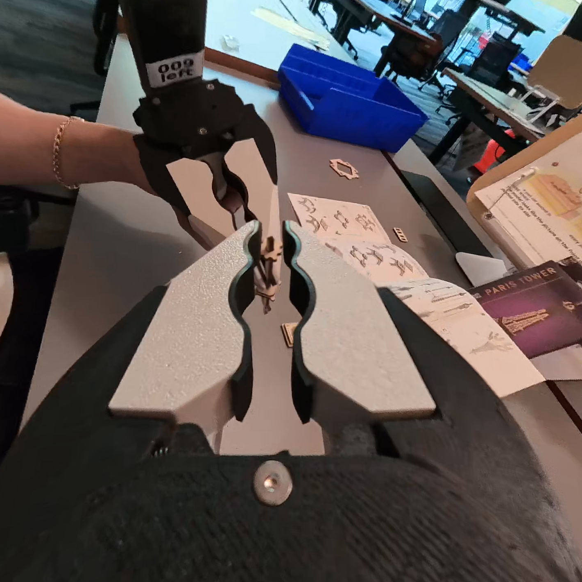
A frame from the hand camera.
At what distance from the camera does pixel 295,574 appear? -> Maybe 0.046 metres.
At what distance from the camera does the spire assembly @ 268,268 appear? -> Maybe 0.193 metres.
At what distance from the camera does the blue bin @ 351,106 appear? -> Maybe 0.616 metres.
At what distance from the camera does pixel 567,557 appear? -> Maybe 0.053 metres.
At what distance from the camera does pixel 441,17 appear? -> Maybe 3.401 metres.
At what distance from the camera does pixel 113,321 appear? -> Maybe 0.273 metres.
